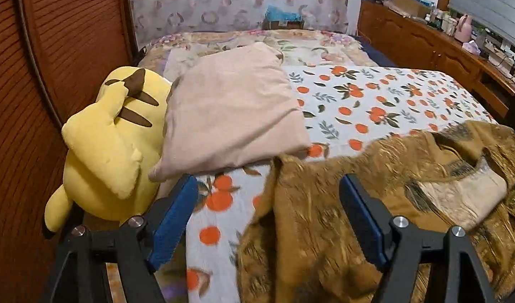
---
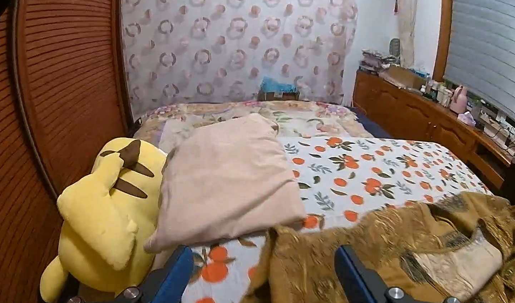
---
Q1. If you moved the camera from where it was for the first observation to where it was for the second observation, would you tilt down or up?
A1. up

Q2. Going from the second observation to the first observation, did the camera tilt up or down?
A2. down

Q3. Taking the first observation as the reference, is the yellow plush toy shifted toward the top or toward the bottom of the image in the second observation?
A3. toward the bottom

